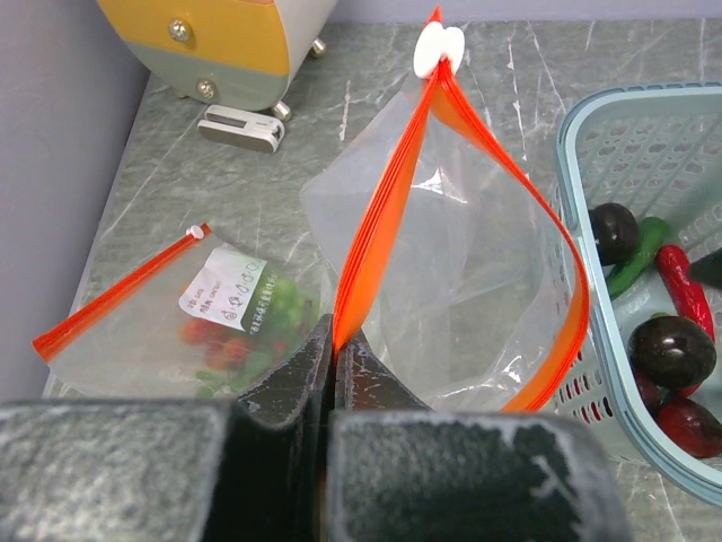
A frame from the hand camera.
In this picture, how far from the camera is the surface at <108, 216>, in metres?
about 0.528 metres
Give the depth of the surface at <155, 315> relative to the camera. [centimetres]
about 32.1 centimetres
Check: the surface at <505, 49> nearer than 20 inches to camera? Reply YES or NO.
NO
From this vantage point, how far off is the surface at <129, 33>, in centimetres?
about 49.8 centimetres
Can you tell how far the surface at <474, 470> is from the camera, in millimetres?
about 32 millimetres
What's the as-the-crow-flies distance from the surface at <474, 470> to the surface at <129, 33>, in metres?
about 0.612 metres
